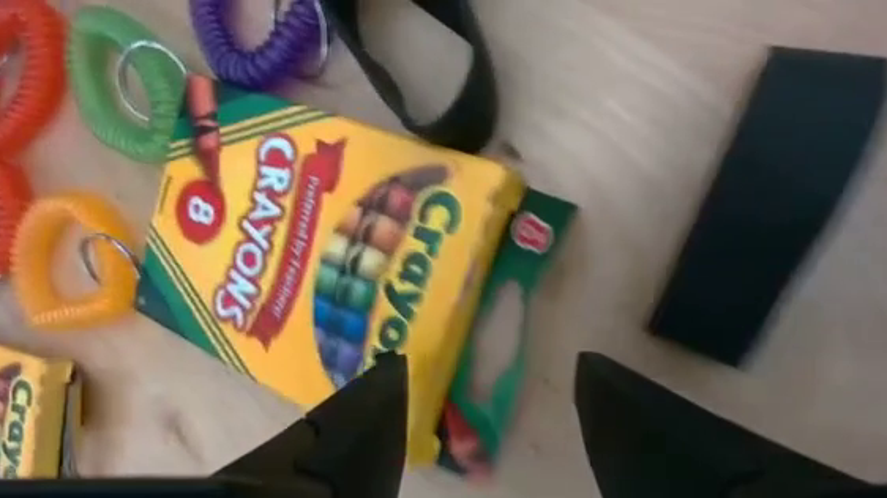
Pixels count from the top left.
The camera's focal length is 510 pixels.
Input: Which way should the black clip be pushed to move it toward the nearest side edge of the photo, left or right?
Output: right
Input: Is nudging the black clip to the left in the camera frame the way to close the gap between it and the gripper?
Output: yes
